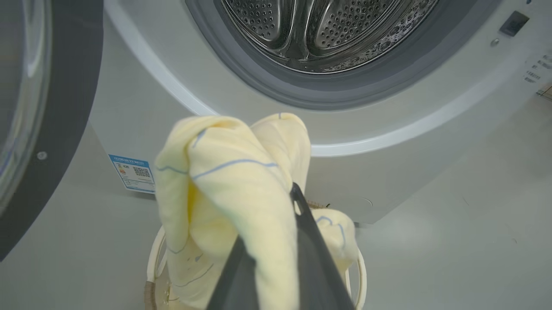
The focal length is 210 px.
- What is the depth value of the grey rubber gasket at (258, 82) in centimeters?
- Its depth is about 27.4 cm.
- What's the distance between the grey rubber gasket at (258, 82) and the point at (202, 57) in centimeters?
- Just about 7.4 cm.
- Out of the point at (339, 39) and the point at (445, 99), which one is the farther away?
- Looks like the point at (339, 39).
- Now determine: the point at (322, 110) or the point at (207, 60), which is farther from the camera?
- My answer is the point at (322, 110).
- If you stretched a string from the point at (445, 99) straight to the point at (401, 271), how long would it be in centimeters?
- Estimated: 45.0 cm.
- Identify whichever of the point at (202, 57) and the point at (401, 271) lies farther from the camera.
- The more distant is the point at (401, 271).
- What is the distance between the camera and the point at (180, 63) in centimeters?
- I'd estimate 25.9 cm.
